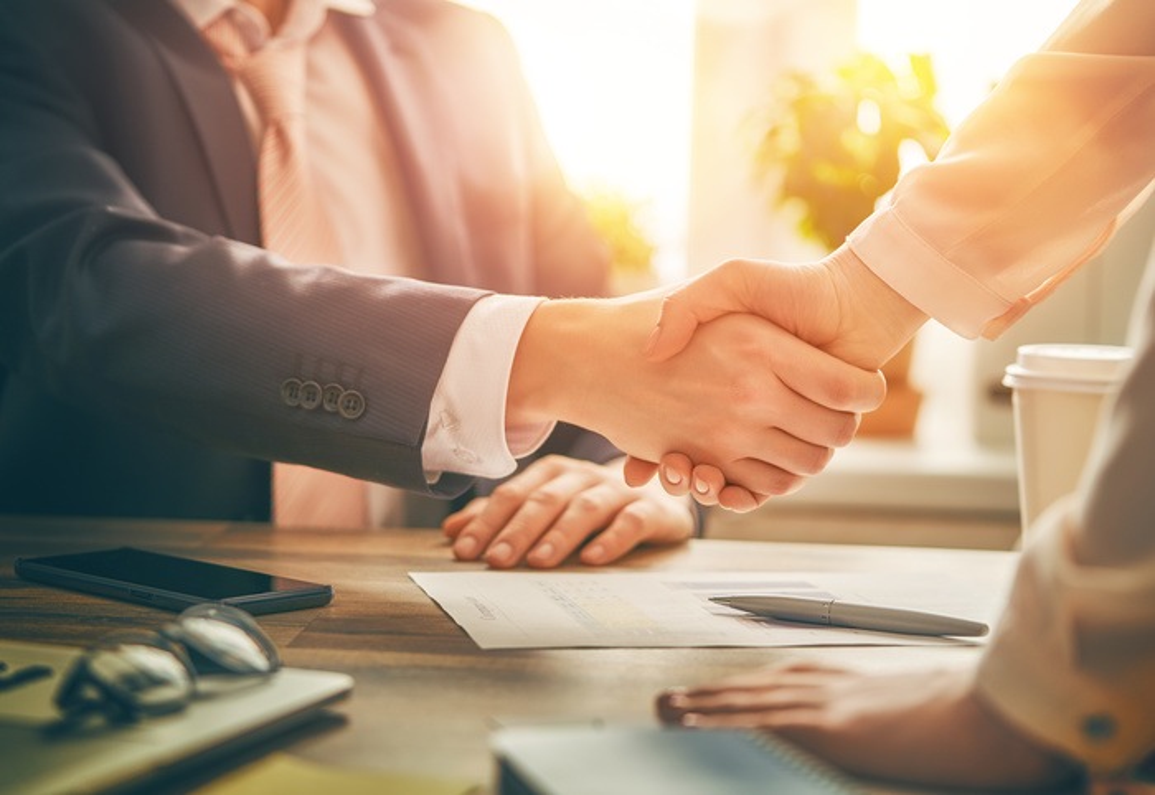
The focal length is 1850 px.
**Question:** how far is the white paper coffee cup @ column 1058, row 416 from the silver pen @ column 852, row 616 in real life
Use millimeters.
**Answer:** 200

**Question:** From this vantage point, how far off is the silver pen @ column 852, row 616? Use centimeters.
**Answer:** 98.6

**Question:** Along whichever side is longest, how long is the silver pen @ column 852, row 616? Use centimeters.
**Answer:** 14.9

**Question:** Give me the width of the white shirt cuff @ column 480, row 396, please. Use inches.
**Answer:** 2.8

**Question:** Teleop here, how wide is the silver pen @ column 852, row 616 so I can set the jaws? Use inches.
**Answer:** 0.4

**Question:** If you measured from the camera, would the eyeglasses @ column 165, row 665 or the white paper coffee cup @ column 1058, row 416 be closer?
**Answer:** eyeglasses

